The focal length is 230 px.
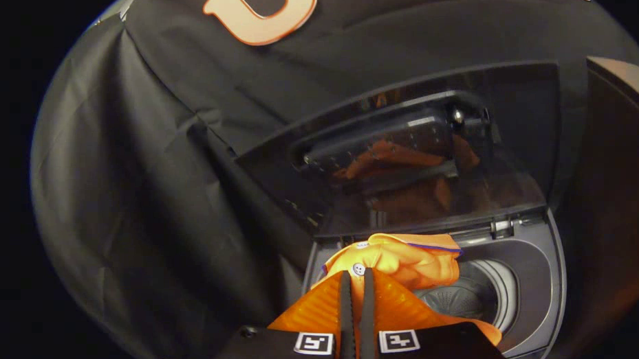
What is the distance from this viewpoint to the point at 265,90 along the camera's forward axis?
2.019 feet

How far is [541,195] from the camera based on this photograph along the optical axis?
0.177m

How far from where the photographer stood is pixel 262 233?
809 mm

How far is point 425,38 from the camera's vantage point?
0.350 metres

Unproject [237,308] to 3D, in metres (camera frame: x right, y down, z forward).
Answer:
(-0.311, 0.508, 0.630)

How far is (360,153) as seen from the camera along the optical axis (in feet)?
0.723

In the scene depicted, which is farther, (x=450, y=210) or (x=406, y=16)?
(x=406, y=16)

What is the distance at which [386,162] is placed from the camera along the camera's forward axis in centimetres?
22.1

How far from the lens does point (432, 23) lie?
31.4 centimetres

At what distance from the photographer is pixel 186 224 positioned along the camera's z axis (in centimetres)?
62.0

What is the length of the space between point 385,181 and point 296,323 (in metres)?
0.198

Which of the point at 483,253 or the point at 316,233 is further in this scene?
the point at 316,233

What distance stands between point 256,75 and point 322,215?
514 mm

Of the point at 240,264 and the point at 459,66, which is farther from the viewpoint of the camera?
the point at 240,264

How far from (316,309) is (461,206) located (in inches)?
9.18

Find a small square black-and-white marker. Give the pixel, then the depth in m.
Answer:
[313,342], 0.059 m

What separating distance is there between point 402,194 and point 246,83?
602mm

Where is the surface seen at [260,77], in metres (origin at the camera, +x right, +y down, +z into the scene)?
(-0.184, -0.336, 0.581)
